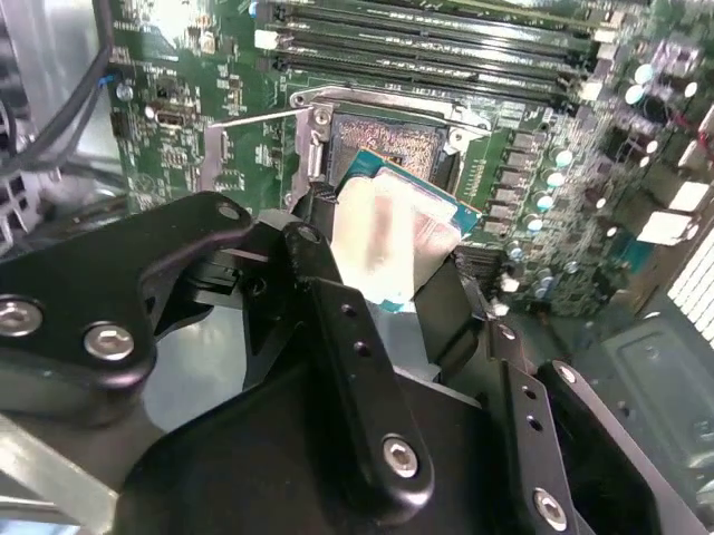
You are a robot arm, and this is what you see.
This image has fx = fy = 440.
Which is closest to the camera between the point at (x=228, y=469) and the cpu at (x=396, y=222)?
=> point at (x=228, y=469)
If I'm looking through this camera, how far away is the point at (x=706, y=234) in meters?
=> 0.22
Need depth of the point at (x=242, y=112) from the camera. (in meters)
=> 0.23
